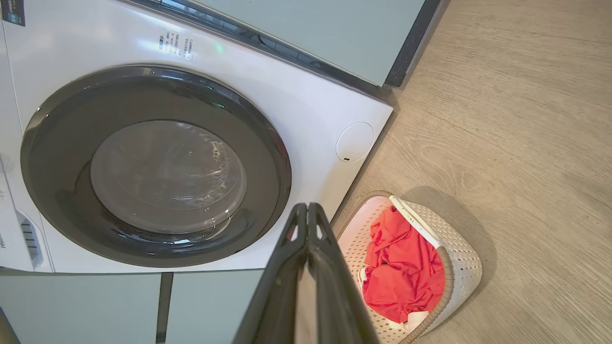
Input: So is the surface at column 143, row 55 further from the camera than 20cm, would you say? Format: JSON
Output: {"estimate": true}
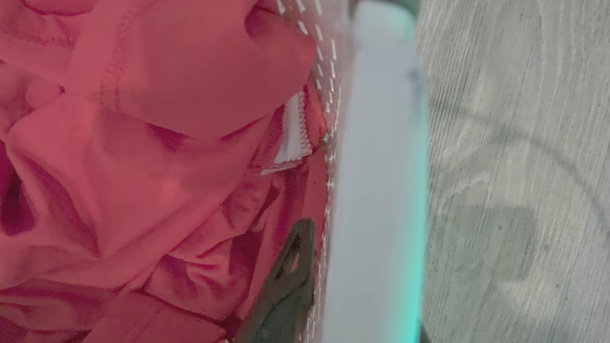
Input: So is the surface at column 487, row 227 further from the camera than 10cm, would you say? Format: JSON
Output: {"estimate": true}
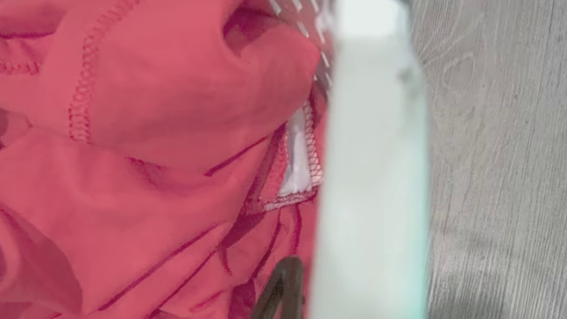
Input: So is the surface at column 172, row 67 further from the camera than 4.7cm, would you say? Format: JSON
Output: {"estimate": true}
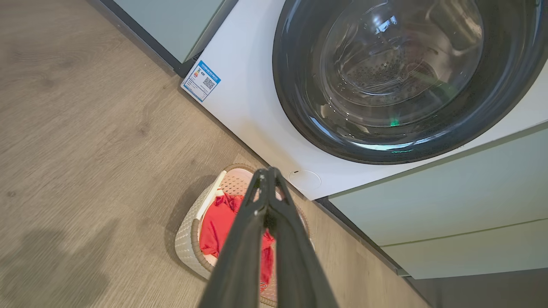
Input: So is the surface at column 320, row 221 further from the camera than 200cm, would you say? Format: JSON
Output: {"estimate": false}
